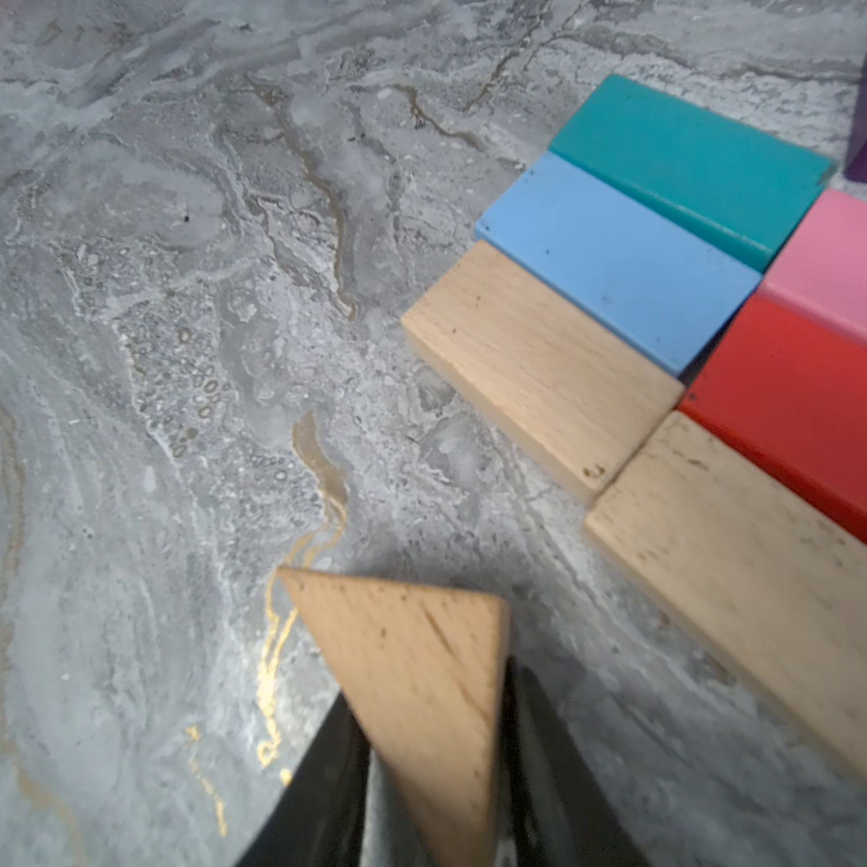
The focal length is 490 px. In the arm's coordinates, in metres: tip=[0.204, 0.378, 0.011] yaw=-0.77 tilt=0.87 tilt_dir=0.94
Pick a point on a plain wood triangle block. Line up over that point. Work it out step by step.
Plain wood triangle block: at (423, 676)
Where the gripper would land: (446, 700)
Offset right in the image ≈ -0.001 m
Offset up in the image ≈ 0.005 m
Image right, in the arm's axes = (cos(yaw), sin(yaw)) = (cos(-0.77), sin(-0.77)) = (0.718, -0.696)
Image up, in the arm's axes = (-sin(yaw), cos(yaw)) = (0.696, 0.718)
Move = offset right × image right + offset up × image up = -0.001 × (0.718, -0.696) + 0.005 × (0.696, 0.718) = (0.003, 0.004) m
New position = tip + move = (0.204, 0.378) + (0.003, 0.004) = (0.207, 0.382) m
Distance to move = √(0.003² + 0.004²) = 0.005 m
Lined up before the move (within 0.02 m)? 0.005 < 0.02, so yes
